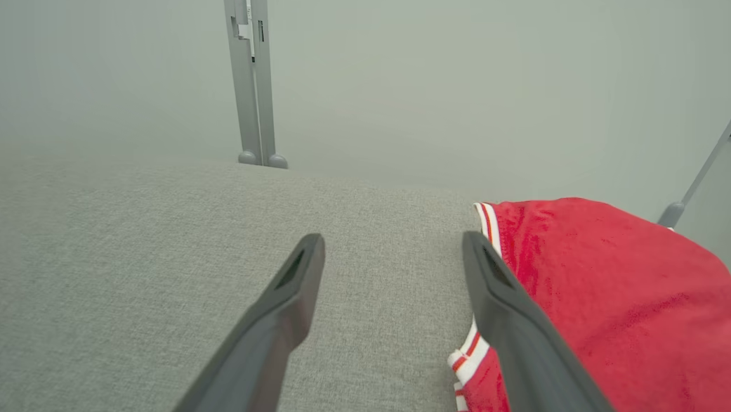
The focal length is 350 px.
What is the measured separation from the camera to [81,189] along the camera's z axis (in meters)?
0.356

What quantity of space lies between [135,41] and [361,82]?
448mm

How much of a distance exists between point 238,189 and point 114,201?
0.113 meters

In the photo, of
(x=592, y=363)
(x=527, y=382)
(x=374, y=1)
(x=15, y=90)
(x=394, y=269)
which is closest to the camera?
(x=527, y=382)

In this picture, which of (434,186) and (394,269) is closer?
(394,269)

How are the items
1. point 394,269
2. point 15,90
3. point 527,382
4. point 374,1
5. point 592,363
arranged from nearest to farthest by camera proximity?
point 527,382, point 592,363, point 394,269, point 374,1, point 15,90

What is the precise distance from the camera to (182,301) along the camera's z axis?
0.239 meters

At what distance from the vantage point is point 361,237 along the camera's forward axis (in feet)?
1.054

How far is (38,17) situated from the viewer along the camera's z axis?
0.678 metres

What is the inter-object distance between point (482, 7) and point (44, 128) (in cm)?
97.7

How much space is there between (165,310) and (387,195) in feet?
0.826

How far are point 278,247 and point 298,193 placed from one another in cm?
10.2

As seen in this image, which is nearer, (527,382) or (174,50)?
(527,382)

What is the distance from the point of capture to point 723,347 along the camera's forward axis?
0.626 ft

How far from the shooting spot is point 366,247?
307 mm

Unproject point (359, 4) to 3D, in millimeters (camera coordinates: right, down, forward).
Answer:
(-10, -359, 625)

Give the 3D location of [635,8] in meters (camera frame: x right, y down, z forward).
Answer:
(0.479, -0.351, 0.585)

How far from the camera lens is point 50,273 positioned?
25.3cm

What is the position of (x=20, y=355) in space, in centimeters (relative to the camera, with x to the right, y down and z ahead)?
(-20.2, 8.7, 19.9)

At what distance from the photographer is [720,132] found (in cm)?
67.0

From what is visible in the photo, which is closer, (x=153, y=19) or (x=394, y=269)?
(x=394, y=269)

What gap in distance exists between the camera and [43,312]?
22.4cm

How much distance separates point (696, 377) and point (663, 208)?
79.3cm
